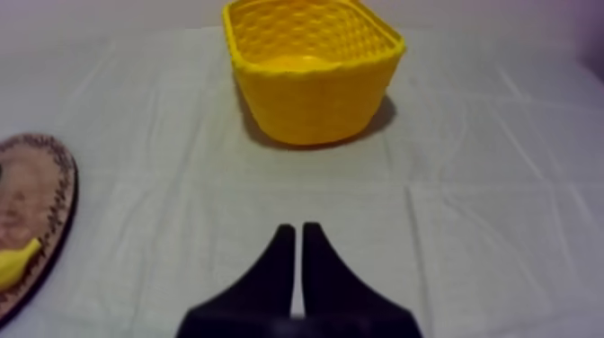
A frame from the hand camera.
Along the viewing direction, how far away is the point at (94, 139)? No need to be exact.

15 inches

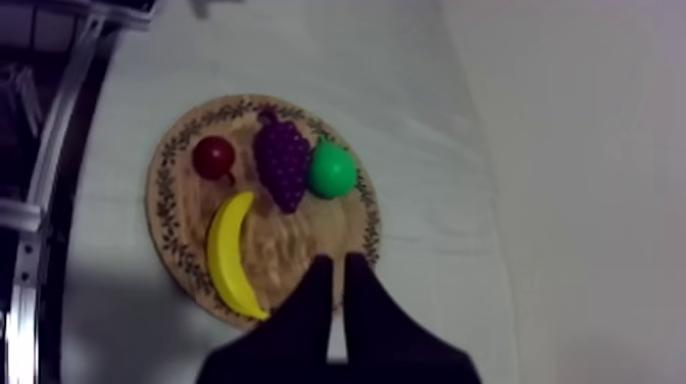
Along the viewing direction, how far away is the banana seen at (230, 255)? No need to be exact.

15 inches

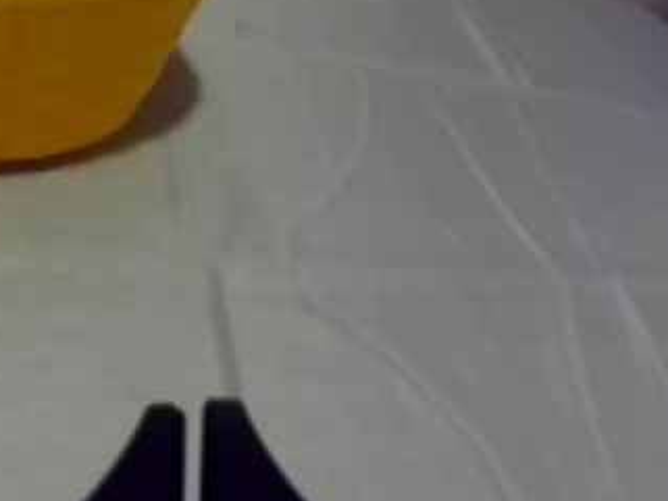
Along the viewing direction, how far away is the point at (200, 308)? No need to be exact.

13 inches

